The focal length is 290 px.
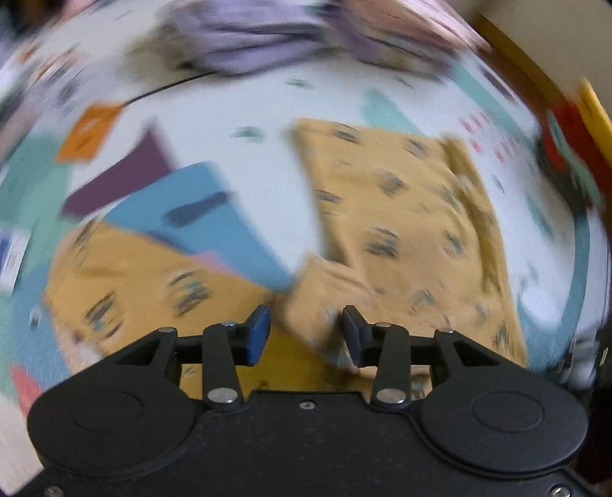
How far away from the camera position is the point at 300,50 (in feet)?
1.012

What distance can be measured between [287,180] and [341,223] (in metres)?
0.062

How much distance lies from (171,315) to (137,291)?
0.033 m

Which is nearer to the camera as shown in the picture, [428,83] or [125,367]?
[125,367]

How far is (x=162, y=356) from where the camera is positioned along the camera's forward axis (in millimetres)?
73

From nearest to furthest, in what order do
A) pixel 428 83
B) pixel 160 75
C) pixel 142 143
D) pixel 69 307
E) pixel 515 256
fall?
pixel 69 307
pixel 142 143
pixel 160 75
pixel 515 256
pixel 428 83

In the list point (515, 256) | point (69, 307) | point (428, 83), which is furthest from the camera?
point (428, 83)

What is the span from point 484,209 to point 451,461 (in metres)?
0.347

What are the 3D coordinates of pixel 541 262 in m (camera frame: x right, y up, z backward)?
(0.355, -0.023, -0.324)

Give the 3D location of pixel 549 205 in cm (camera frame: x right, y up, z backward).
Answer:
(47.1, 8.2, -39.9)

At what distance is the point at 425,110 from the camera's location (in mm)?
365

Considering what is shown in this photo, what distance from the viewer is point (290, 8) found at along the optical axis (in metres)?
0.279

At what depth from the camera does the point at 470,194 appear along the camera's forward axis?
0.311 metres

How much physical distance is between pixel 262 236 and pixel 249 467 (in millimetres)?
195

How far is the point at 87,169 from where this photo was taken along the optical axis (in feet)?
0.668

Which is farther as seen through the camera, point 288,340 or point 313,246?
point 313,246

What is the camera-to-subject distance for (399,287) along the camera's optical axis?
0.238 metres

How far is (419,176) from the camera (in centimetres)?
29.6

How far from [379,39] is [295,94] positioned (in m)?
0.186

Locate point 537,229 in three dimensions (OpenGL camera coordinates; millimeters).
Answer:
(373, 30, -350)

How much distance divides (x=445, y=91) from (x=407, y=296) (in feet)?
1.341

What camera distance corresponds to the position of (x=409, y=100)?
14.23 inches

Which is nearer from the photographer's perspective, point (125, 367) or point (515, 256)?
point (125, 367)
